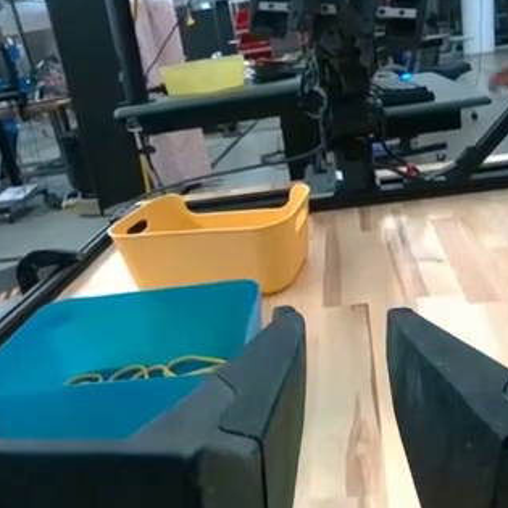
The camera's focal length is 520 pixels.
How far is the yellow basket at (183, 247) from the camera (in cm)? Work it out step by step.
True size ≈ 19.2 cm
Edges: (120, 253), (307, 236)
Size in the image = √((307 − 120)² + (253 − 236)²) = 188 px
Depth = focal length × true size ÷ size in the image = 520 × 19.2 ÷ 188 = 53.1 cm
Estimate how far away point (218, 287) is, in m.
0.421
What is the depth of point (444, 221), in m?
0.648
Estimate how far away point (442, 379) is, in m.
0.075
